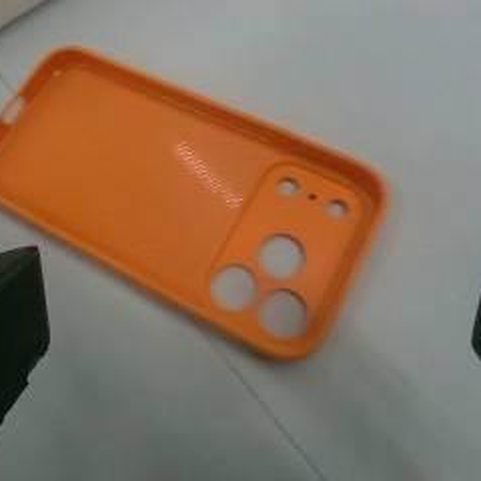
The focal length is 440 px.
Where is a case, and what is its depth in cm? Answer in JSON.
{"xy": [177, 241], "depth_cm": 16.3}
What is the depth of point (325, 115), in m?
0.18
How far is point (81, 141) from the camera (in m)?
0.18
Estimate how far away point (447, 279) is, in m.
0.15
